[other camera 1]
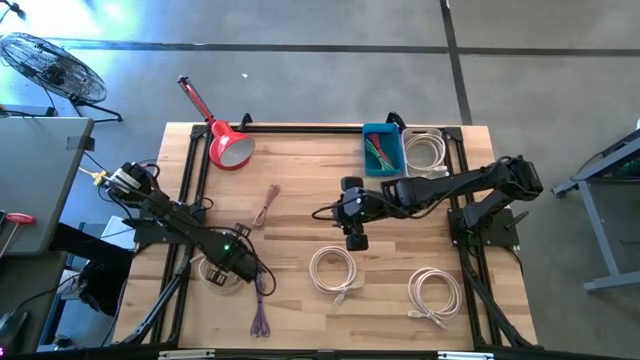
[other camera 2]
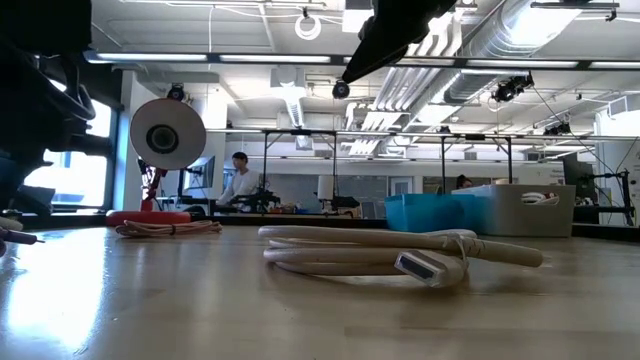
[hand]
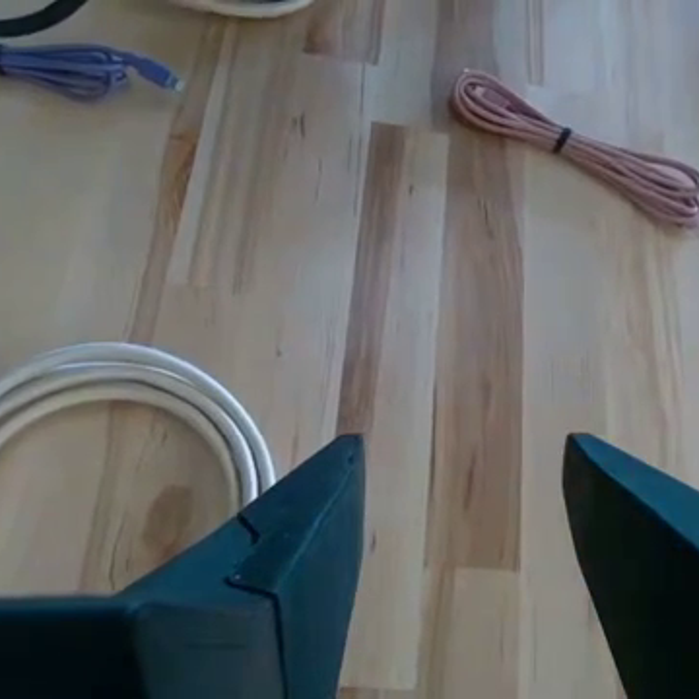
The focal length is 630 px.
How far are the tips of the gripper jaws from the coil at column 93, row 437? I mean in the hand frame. 0.22 m
